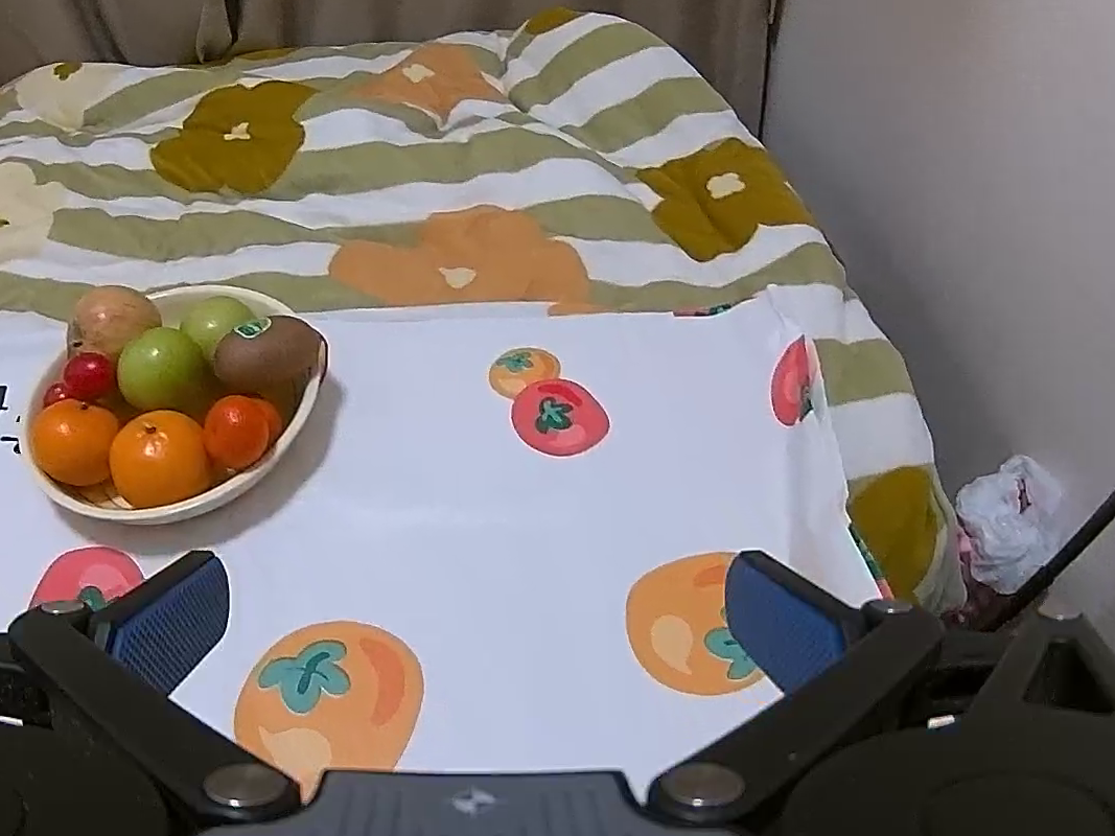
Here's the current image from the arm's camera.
The estimate for the length of the kiwi at <275, 351> is 67 mm.
For the kiwi at <275, 351>, the width is 40 mm.
Measured point to point, the kiwi at <275, 351> and the bowl at <100, 503> are 143 mm apart.
